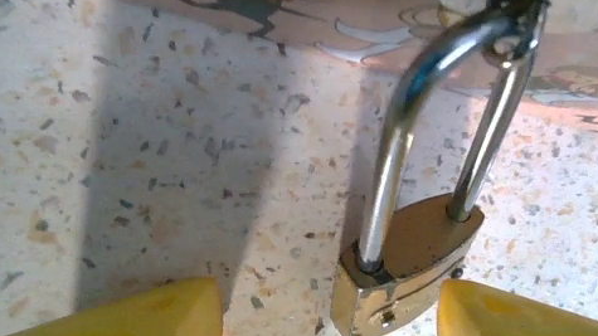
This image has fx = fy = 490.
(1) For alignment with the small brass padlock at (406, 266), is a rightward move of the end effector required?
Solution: yes
